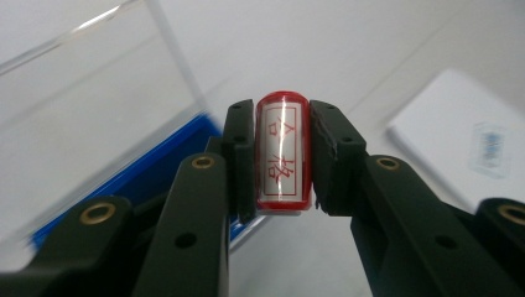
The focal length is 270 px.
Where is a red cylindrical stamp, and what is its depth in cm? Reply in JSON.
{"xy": [282, 108], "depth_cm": 10.7}
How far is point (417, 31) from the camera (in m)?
0.26
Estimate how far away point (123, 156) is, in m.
0.20
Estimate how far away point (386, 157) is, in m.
0.08
